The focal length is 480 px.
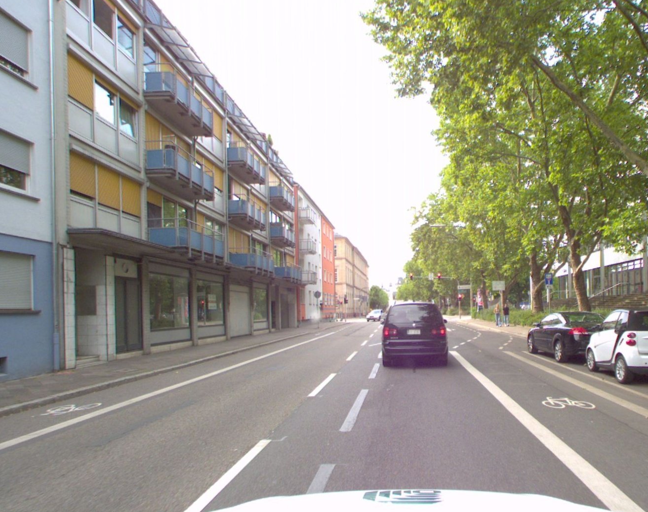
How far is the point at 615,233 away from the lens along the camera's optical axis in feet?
52.5

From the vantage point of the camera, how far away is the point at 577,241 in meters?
22.2

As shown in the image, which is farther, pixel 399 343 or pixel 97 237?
pixel 97 237

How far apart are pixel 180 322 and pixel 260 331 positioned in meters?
9.99

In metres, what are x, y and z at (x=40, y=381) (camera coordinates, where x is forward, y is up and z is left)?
(11.80, -2.90, 6.37)

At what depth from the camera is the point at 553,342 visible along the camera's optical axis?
12.9 metres

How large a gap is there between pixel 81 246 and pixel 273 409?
1009 centimetres

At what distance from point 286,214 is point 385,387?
31857 millimetres

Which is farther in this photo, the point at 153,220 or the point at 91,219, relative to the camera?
the point at 153,220

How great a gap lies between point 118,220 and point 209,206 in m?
7.69

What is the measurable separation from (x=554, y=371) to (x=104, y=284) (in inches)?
524

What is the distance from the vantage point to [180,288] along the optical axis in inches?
856

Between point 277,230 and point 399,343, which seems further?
point 277,230

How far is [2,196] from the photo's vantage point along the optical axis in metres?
12.4

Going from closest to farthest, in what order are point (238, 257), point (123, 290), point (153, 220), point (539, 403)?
point (539, 403) → point (123, 290) → point (153, 220) → point (238, 257)

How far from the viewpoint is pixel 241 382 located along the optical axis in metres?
10.7

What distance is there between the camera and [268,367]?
13694 millimetres

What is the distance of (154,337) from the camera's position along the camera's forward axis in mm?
18554

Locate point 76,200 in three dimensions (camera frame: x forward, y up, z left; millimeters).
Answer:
(15101, 1471, 6883)

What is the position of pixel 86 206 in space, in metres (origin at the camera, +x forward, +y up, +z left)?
(15.57, 1.33, 6.82)

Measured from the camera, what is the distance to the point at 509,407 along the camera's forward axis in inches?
266

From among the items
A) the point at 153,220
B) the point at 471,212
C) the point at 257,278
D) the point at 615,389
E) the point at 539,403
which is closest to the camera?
the point at 539,403

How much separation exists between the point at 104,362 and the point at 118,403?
22.7 ft
